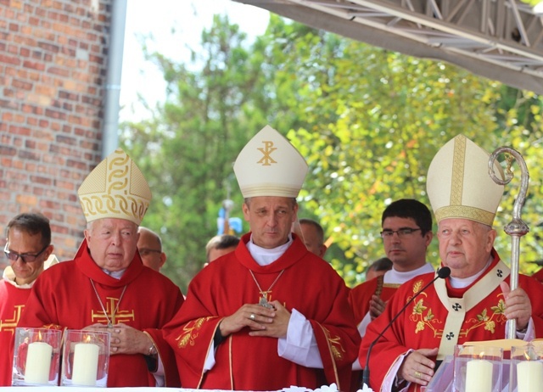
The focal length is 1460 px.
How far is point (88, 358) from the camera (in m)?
6.659
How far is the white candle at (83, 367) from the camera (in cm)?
661.6
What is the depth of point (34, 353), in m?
6.717
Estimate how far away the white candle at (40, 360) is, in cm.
659.4
